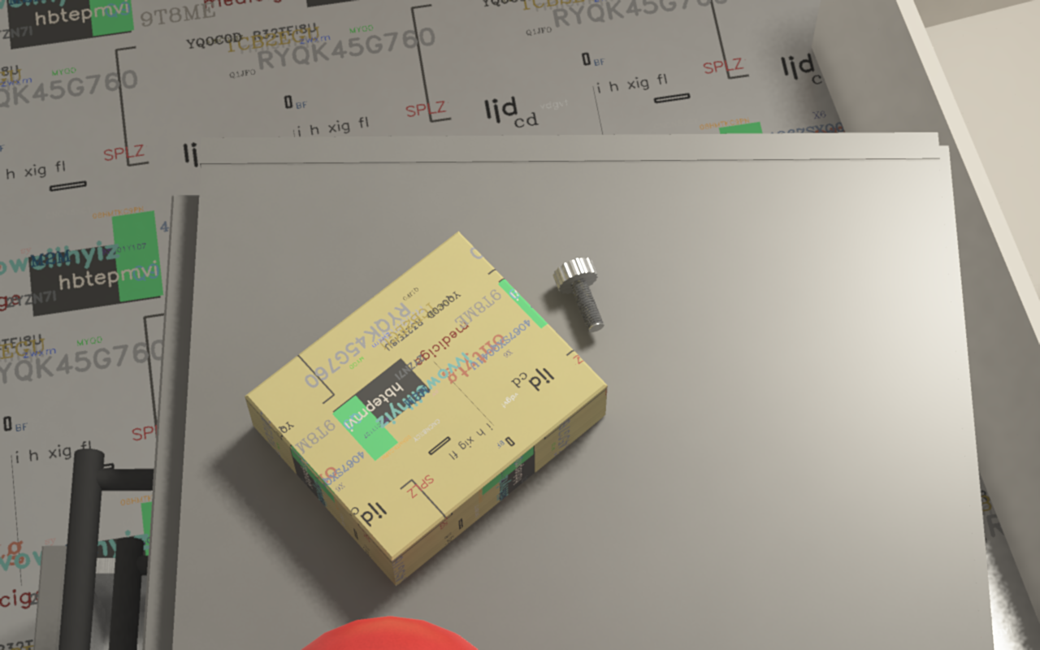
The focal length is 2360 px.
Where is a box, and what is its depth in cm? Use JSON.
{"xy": [427, 406], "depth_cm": 76.6}
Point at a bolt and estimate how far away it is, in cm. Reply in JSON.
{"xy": [578, 284], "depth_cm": 80.3}
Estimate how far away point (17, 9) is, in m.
1.421
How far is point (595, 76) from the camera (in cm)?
139.9
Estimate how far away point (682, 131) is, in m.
1.383
